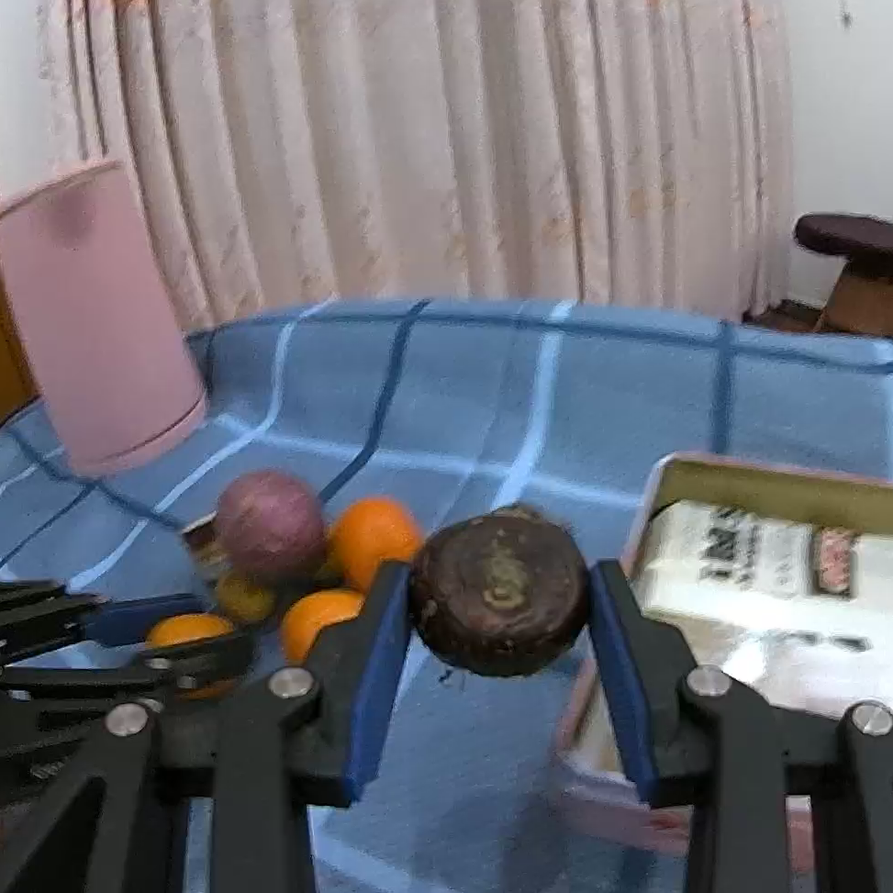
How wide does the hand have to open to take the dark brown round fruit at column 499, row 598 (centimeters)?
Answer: 3.6
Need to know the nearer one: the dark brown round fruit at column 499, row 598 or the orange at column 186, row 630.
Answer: dark brown round fruit
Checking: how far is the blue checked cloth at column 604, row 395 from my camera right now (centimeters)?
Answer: 31.7
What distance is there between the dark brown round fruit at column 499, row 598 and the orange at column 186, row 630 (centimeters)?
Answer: 15.9
